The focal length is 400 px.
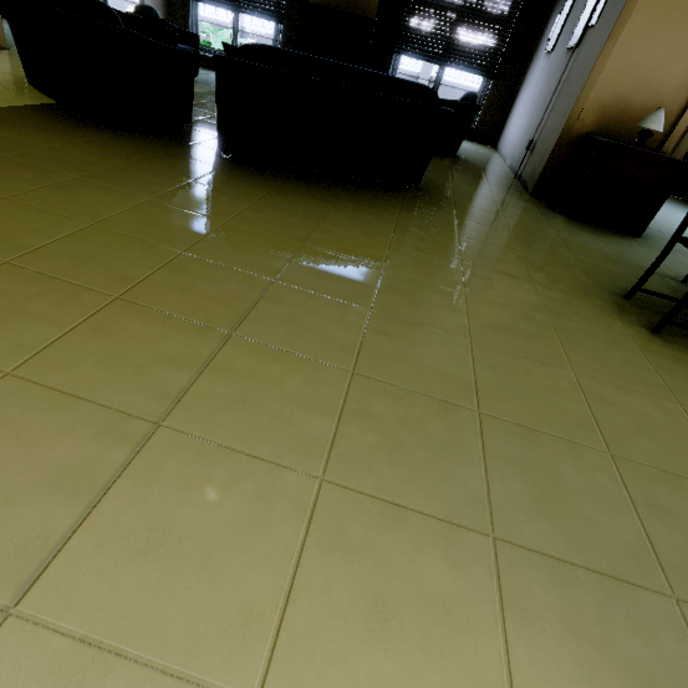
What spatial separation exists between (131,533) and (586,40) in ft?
21.4

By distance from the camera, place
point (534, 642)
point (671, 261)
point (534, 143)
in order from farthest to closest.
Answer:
point (534, 143) > point (671, 261) > point (534, 642)

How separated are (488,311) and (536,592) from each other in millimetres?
1473

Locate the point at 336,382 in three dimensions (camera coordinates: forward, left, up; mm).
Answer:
(1481, 31, -141)

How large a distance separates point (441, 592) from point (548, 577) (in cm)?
32

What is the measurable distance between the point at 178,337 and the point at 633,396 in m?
2.01

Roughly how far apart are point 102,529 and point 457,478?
38.3 inches

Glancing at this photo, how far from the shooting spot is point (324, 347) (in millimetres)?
1630

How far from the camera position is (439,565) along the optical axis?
3.39 feet

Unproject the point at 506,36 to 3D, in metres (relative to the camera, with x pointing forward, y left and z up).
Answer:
(7.26, -2.97, 5.64)

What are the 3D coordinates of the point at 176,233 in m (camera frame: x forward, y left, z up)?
(2.12, 0.92, 0.61)

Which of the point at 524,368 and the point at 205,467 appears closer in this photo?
the point at 205,467

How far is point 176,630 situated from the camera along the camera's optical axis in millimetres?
796

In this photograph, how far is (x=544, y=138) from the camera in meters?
5.21

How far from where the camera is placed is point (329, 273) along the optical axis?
2.16 m

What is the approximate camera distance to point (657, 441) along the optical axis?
1657 mm

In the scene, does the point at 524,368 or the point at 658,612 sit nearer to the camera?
the point at 658,612

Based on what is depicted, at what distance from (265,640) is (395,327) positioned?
1316 millimetres

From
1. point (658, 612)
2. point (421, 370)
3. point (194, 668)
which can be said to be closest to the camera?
point (194, 668)

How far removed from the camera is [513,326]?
216 centimetres

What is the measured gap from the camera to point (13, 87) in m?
3.76

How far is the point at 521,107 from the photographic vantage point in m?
6.98

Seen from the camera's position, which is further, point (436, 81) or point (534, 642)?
point (436, 81)
